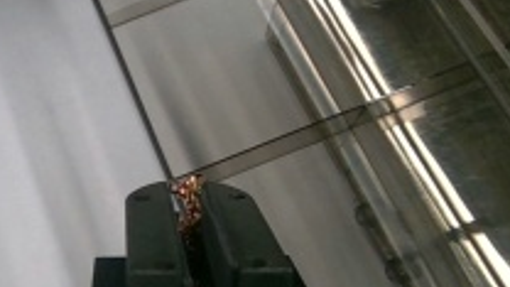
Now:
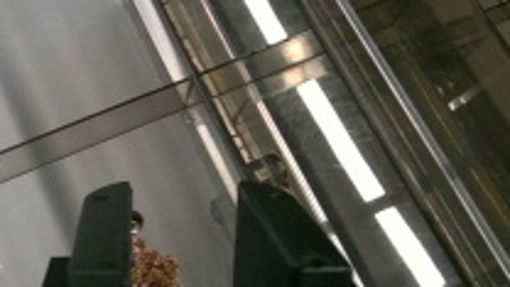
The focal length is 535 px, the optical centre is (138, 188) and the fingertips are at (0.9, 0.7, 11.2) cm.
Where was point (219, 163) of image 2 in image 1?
[363, 184]
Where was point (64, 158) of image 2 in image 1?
[226, 179]
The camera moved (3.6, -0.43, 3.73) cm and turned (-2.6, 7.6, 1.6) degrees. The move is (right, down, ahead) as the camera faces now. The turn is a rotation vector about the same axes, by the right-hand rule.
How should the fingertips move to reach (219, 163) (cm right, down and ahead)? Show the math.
Same point in image 1: (363, 184)
Lens distortion: small
Corrected for the turn = (363, 184) rotated by (2.6, -7.6, -1.6) degrees = (283, 155)
Shift in x = 283 - 219 = 64 px
Pixels from centre = 283 - 138 = 145 px
Depth = (focal length · move right - pixels from centre · move ahead) / shift = (535 · 3.6 - 145 · 3.73) / 64 = (1926 - 540.85) / 64 = 1385.15 / 64 = 21.6 cm
Right of the camera = (x - centre x) · depth / focal length = (219 - 138) · 21.6 / 535 = 3.3 cm
Down from the camera = (y - centre y) · depth / focal length = (163 - 188) · 21.6 / 535 = -1.0 cm
From the fingertips = (right, down, depth) - fingertips = (3.3, -1.0, 21.6) - (0.9, 0.7, 11.2) = (2.4, -1.7, 10.4) cm
Between the fingers? no
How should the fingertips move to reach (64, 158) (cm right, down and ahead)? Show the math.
Same point in image 1: (226, 179)
Lens distortion: small
Corrected for the turn = (226, 179) rotated by (2.6, -7.6, -1.6) degrees = (154, 153)
Shift in x = 154 - 64 = 90 px
Pixels from centre = 154 - 138 = 16 px
Depth = (focal length · move right - pixels from centre · move ahead) / shift = (535 · 3.6 - 16 · 3.73) / 90 = (1926 - 59.68) / 90 = 1866.32 / 90 = 20.7 cm
Right of the camera = (x - centre x) · depth / focal length = (64 - 138) · 20.7 / 535 = -2.9 cm
Down from the camera = (y - centre y) · depth / focal length = (158 - 188) · 20.7 / 535 = -1.2 cm
From the fingertips = (right, down, depth) - fingertips = (-2.9, -1.2, 20.7) - (0.9, 0.7, 11.2) = (-3.8, -1.9, 9.5) cm
Between the fingers? no
